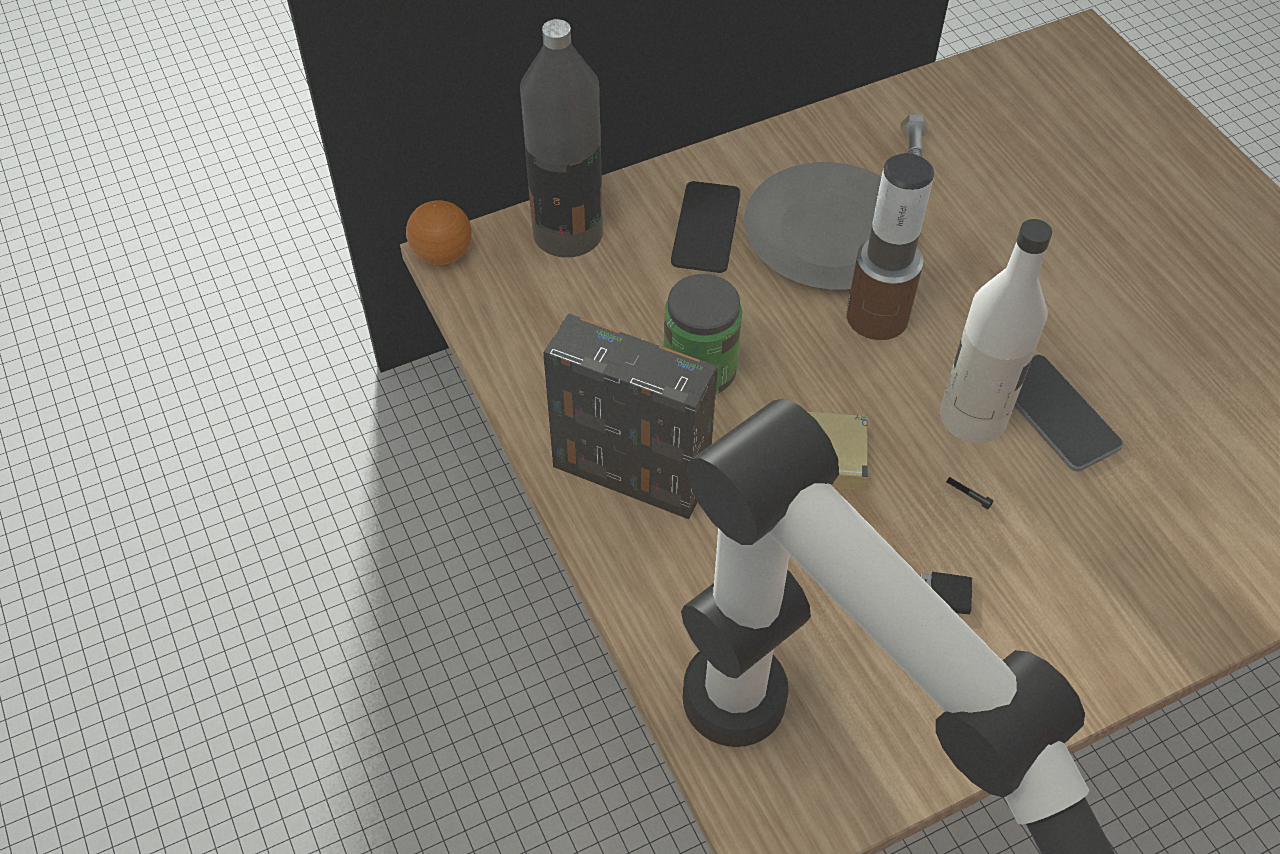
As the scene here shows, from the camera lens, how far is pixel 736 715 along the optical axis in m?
1.32

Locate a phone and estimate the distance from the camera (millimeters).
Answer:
(1064, 417), 1558 millimeters

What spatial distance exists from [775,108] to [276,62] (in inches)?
44.34

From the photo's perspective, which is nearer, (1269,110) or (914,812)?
(914,812)

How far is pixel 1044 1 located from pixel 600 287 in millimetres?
1753

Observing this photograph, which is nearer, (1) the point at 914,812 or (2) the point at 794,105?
(1) the point at 914,812

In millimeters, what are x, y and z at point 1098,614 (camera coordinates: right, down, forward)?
(470, 192, 1424)

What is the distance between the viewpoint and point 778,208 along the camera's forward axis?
174.5 cm

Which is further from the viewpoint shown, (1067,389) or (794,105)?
(794,105)

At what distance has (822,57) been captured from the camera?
2.29 meters

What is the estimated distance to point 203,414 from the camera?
7.675 ft

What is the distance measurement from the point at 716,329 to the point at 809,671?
0.37 m

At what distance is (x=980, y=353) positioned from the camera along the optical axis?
1.43m

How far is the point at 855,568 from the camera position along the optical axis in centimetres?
102.5

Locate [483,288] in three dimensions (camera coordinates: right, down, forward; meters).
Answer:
(-0.189, -0.167, 1.677)

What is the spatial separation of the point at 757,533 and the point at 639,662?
1.397 ft

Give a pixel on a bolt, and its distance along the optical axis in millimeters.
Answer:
[971,493], 1498 millimeters

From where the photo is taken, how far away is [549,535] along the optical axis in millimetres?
1494

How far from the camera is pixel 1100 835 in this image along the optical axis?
1044mm
